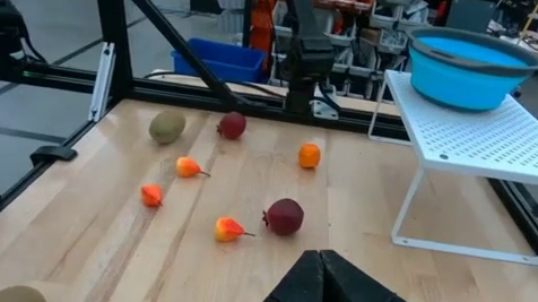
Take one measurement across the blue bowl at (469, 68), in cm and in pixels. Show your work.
Actual size ≈ 14.8 cm
Edge pixels: (412, 59), (522, 81)
Size in pixels = √((522 - 412)² + (81 - 59)²) = 112 px
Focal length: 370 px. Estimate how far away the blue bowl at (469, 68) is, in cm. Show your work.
Depth = focal length × actual size / size in pixels = 370 × 14.8 / 112 = 48.9 cm
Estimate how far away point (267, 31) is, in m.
2.52
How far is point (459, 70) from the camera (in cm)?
48.0
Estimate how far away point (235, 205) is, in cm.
52.1
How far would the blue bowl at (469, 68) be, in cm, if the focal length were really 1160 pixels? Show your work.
Depth = focal length × actual size / size in pixels = 1160 × 14.8 / 112 = 153.3 cm
